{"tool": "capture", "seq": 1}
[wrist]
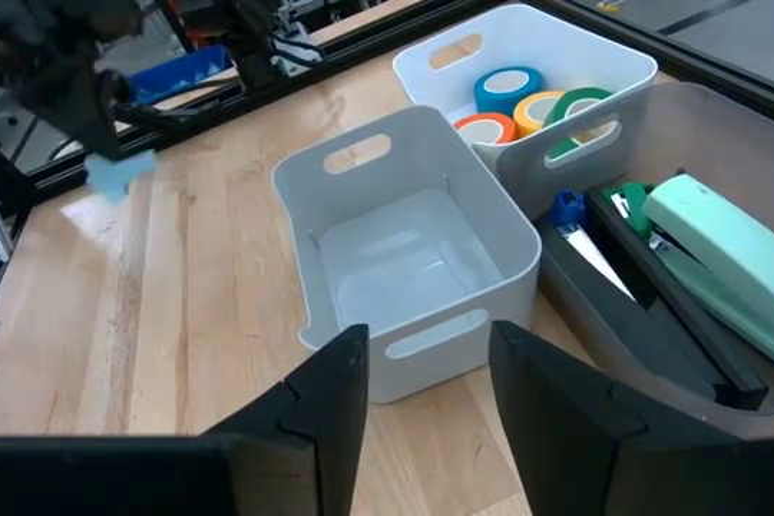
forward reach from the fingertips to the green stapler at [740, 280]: 124 mm.
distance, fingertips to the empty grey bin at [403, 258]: 260 mm.
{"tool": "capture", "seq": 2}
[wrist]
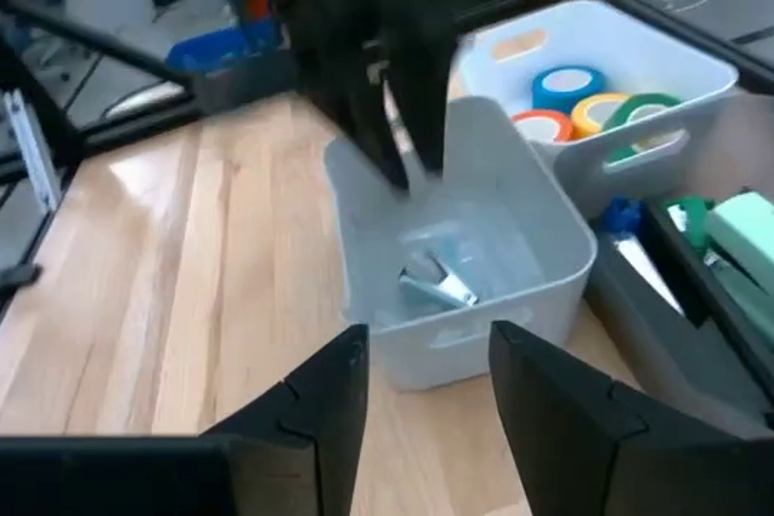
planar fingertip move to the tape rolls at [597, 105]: 171 mm to the right / 43 mm up.
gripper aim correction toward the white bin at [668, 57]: 205 mm to the right / 78 mm up.
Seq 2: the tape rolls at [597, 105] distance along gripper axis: 321 mm.
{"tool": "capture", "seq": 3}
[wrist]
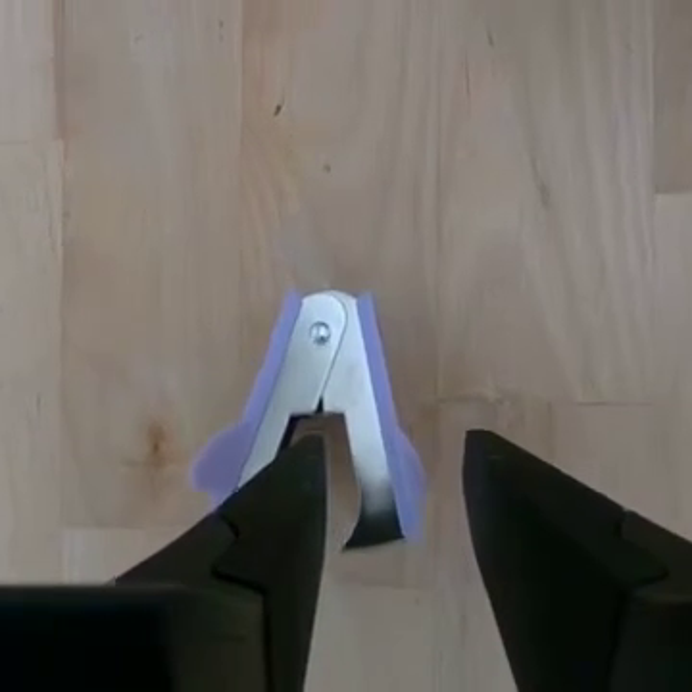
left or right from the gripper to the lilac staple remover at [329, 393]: Left.
